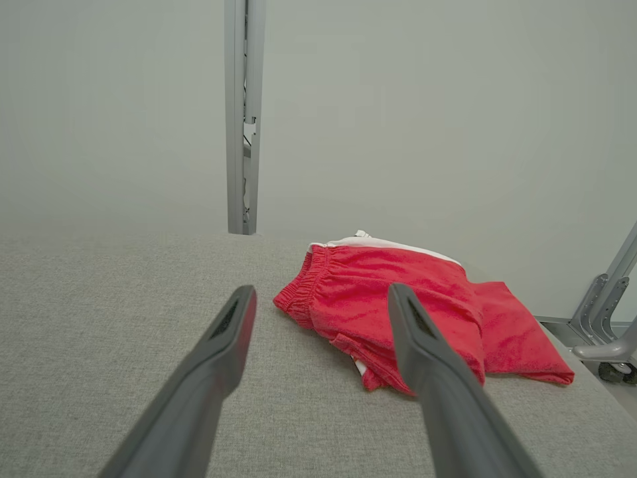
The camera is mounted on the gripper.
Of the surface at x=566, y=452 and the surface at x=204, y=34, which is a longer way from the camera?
the surface at x=204, y=34
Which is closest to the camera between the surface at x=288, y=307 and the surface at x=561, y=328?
the surface at x=288, y=307
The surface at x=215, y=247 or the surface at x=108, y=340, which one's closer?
the surface at x=108, y=340
